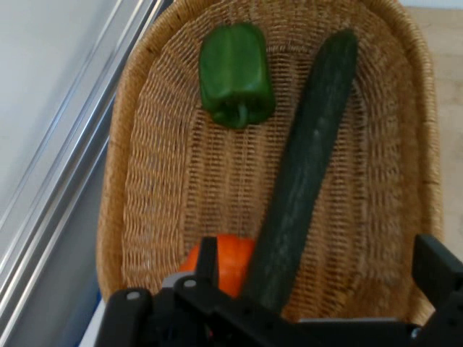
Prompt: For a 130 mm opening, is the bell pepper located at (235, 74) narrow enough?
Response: yes

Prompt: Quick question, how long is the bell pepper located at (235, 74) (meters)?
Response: 0.093 m

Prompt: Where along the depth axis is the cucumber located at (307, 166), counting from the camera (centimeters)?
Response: 34.6 cm

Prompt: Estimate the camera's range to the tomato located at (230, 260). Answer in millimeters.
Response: 341 mm

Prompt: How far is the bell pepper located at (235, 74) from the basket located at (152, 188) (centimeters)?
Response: 13.3 cm

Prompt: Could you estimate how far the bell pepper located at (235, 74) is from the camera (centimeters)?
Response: 37.3 cm

